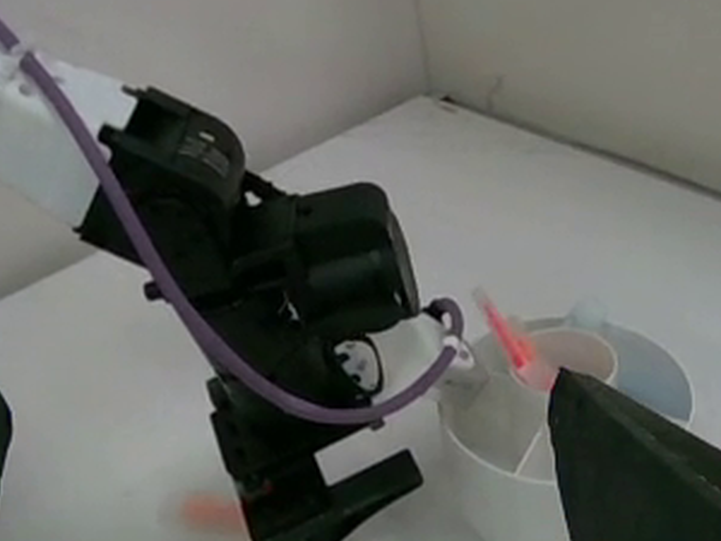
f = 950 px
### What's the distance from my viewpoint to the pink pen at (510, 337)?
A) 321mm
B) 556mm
B) 556mm

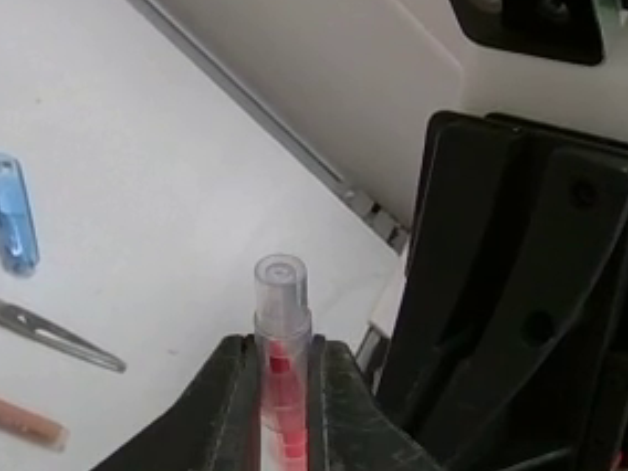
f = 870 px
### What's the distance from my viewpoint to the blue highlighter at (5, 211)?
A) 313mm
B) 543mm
B) 543mm

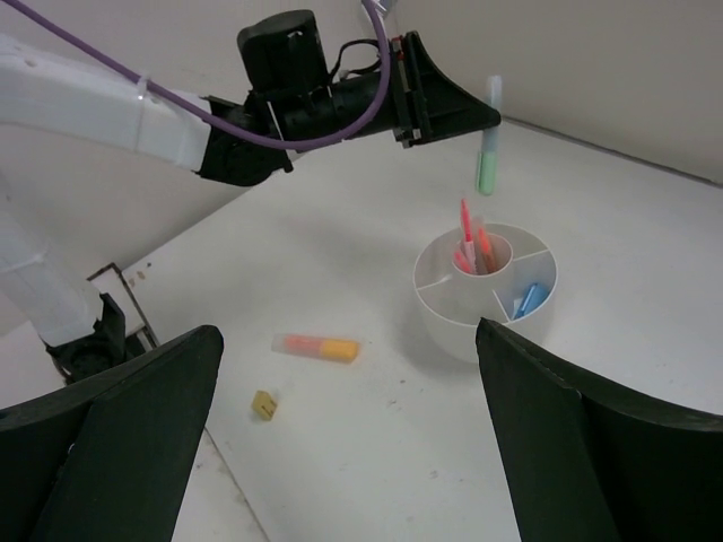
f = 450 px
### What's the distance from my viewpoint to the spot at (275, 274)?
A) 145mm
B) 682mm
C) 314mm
B) 682mm

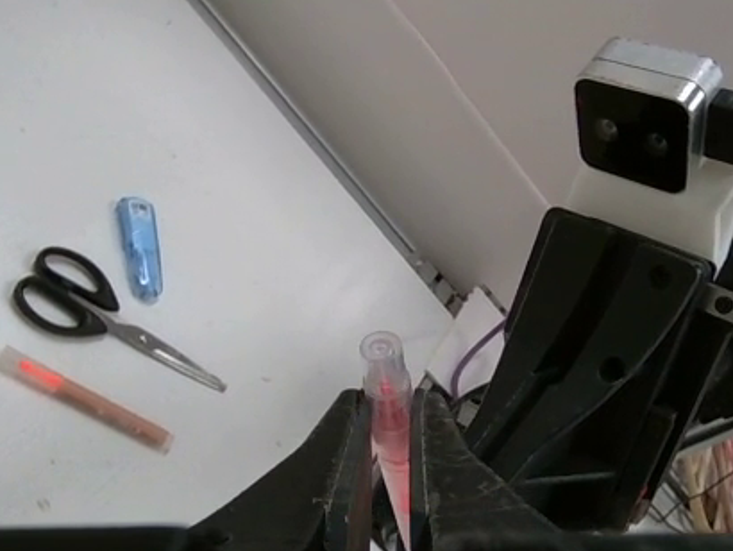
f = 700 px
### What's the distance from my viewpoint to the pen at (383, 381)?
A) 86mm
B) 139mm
B) 139mm

